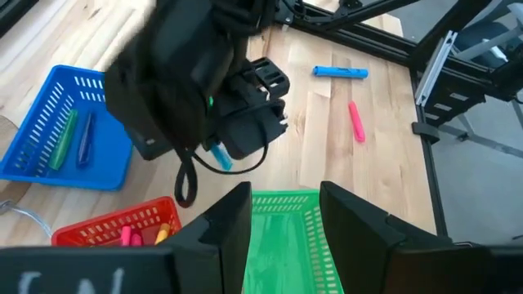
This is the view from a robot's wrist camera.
### Which vertical edge of the frame is not the closest one to the blue basket near <56, 134>, left or right?
Right.

### The red basket near <122, 230> never gets reached by a sideways scan starting at the image centre if the scan goes which way, left or right?
Right.

